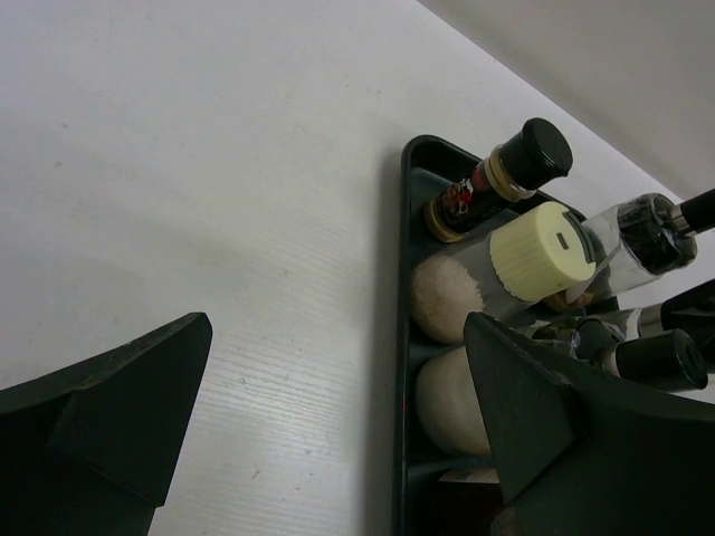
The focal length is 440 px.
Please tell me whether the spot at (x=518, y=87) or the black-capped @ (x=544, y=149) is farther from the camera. The spot at (x=518, y=87)
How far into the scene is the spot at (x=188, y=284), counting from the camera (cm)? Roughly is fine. 23 cm
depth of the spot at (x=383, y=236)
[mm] 311 mm
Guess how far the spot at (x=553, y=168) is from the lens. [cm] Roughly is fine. 26 cm
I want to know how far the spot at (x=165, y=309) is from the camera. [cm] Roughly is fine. 22 cm
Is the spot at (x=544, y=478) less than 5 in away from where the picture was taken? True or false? True
